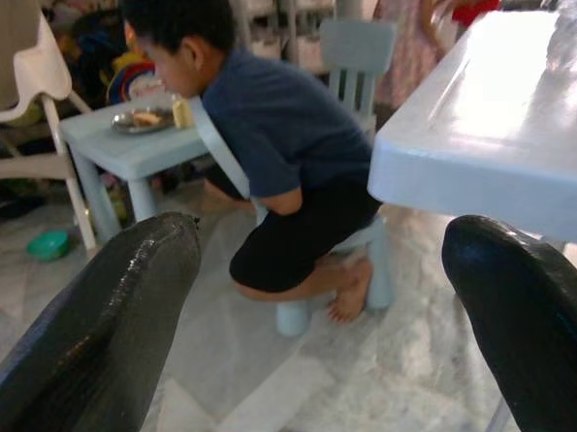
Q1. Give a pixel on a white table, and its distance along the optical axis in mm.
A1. (491, 141), 256 mm

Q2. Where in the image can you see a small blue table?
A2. (133, 151)

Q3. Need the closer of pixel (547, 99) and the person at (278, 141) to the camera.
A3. pixel (547, 99)

